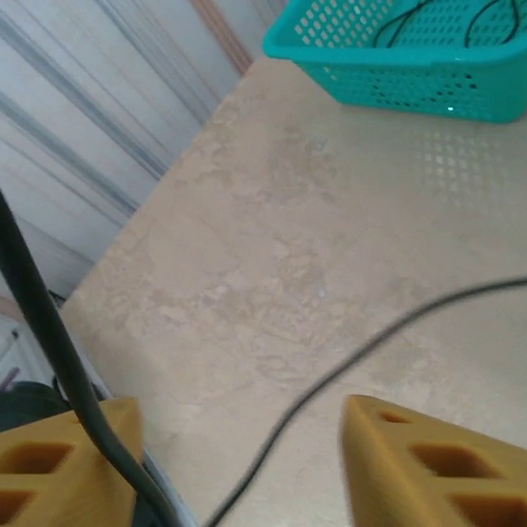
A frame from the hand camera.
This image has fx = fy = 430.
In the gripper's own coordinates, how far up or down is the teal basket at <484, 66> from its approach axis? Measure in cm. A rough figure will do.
6 up
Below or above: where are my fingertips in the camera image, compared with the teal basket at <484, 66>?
below
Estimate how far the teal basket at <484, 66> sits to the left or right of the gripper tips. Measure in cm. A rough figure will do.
16 right
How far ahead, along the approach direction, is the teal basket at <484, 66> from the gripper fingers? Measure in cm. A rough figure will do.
24
